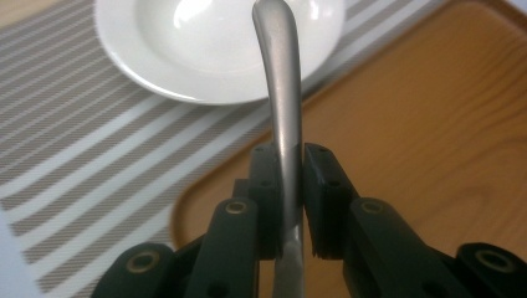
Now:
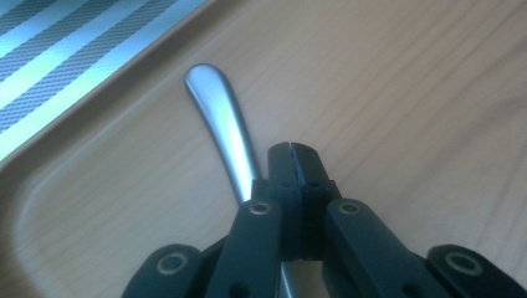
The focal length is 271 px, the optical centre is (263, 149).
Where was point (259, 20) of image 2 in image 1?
[321, 120]
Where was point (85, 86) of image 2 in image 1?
[216, 147]
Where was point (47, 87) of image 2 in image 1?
[195, 145]
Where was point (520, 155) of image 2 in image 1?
[470, 225]
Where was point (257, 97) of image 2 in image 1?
hidden
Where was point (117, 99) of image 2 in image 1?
[238, 160]
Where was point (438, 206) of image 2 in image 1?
hidden
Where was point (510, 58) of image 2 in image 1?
[473, 163]
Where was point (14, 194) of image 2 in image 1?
[183, 207]
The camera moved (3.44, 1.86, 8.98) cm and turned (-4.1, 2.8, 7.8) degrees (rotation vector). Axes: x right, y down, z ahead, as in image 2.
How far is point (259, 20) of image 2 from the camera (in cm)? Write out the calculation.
Same point in image 1: (321, 120)
Lens distortion: small
Without the rotation = (321, 120) rotated by (4.1, -2.8, -7.8) degrees = (302, 94)
Parallax in y = 94 - 20 = 74 px
Pixels from centre = 94 - 149 = -55 px
Depth = (focal length × move down - pixels from centre × move ahead) / parallax = (271 × 1.86 - (-55) × 8.98) / 74 = (504.06 - (-493.9)) / 74 = 997.96 / 74 = 13.5 cm
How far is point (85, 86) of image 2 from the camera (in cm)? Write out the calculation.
Same point in image 1: (216, 147)
Lens distortion: small
Without the rotation = (216, 147) rotated by (4.1, -2.8, -7.8) degrees = (201, 135)
Parallax in x = 201 - 85 = 116 px
Pixels from centre = 201 - 263 = -62 px
Depth = (focal length × move right - pixels from centre × move ahead) / parallax = (271 × 3.44 - (-62) × 8.98) / 116 = (932.24 - (-556.76)) / 116 = 1489 / 116 = 12.8 cm
